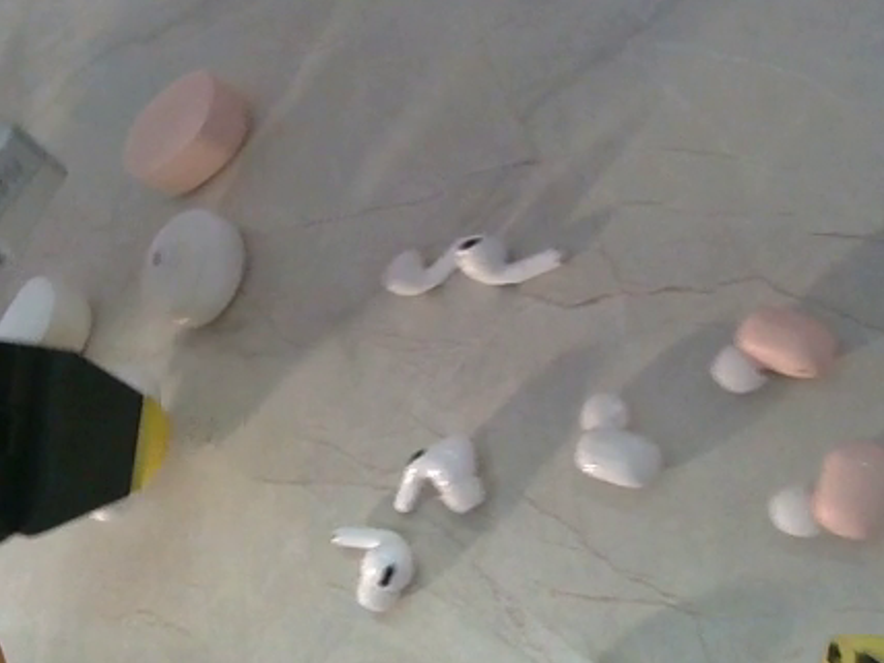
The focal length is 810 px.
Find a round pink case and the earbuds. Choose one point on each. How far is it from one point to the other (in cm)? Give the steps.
Round pink case: at (186, 131), depth ≈ 33.8 cm
Earbuds: at (443, 476), depth ≈ 23.7 cm
Offset in the image plane ≈ 16.6 cm
Depth offset = 33.8 − 23.7 = 10.1 cm
Distance = √(offset in the image plane² + depth offset²) = √(16.6² + 10.1²) = 19.4 cm
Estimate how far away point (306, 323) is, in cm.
30.2
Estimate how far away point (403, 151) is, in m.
0.29
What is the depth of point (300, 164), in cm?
32.6
